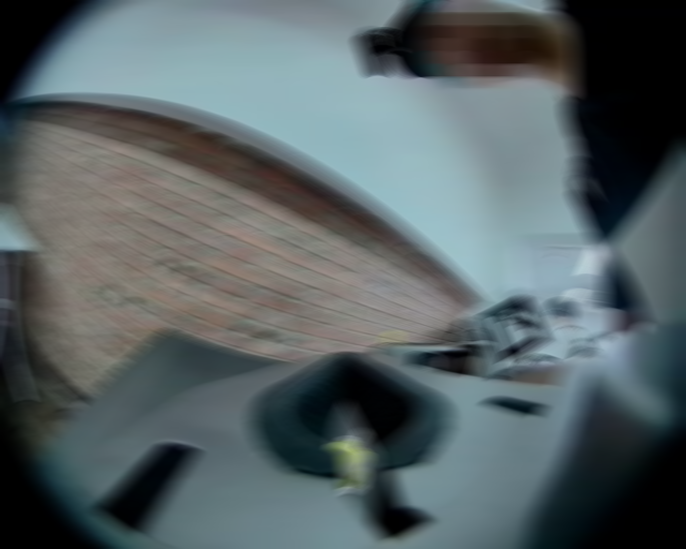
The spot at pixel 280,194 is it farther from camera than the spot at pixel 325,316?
No
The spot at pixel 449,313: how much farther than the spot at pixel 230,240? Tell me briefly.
Looks like 63.9 cm.
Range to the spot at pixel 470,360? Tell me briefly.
Somewhere near 12.8 cm.
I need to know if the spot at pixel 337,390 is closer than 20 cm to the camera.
Yes
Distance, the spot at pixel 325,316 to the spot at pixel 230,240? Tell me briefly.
They're about 44.7 cm apart.
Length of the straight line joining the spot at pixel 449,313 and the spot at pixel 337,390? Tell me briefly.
Straight line: 132.6 cm.
